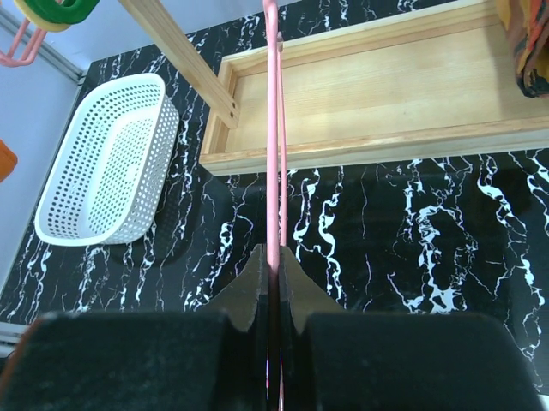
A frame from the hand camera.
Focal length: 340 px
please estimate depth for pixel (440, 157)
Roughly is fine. Approximately 47 cm.
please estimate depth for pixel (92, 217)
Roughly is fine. Approximately 69 cm.
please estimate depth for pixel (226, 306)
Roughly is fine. Approximately 8 cm.
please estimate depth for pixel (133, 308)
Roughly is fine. Approximately 57 cm.
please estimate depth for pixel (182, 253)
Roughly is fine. Approximately 58 cm.
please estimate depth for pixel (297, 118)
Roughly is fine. Approximately 59 cm.
